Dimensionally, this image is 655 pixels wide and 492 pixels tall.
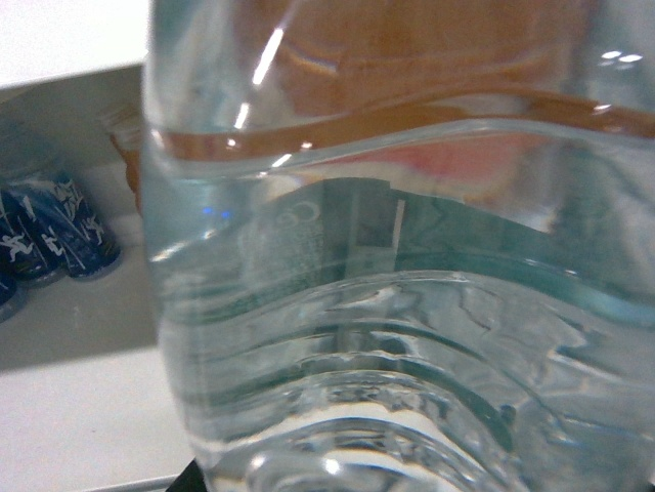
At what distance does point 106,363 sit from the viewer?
0.397m

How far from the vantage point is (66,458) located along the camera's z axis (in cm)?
31.9

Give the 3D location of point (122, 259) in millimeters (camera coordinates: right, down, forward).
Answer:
(-275, 7, 528)

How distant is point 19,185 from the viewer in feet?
1.395

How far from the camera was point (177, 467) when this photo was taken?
30.0 centimetres

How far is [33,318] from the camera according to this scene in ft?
1.534

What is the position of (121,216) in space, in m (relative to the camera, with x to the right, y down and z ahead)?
(-0.280, -0.049, 0.533)

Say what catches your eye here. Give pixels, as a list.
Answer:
- clear ribbed water bottle [389, 309]

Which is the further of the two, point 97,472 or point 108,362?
point 108,362

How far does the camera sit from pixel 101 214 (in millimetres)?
525

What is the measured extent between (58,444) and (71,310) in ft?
0.607

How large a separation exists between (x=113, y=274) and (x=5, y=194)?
139 millimetres

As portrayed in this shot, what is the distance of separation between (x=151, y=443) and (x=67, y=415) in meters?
0.094

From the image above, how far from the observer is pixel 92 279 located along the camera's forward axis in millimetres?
503

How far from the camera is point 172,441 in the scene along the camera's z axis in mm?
319

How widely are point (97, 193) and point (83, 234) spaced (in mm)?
62

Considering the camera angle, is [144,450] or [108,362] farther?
[108,362]
